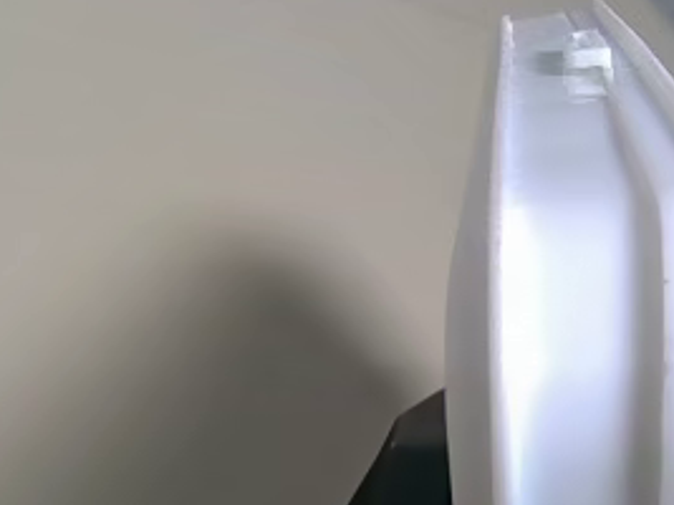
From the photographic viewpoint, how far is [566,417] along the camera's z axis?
7.0 cm

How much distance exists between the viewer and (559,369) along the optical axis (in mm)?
71

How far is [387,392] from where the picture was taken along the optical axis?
292 millimetres

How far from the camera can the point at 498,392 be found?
70mm

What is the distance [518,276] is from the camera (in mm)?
72

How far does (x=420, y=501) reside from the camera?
8.6 cm

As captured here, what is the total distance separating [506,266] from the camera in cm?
7.3

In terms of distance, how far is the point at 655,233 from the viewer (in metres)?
0.071

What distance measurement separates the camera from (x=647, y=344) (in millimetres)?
69
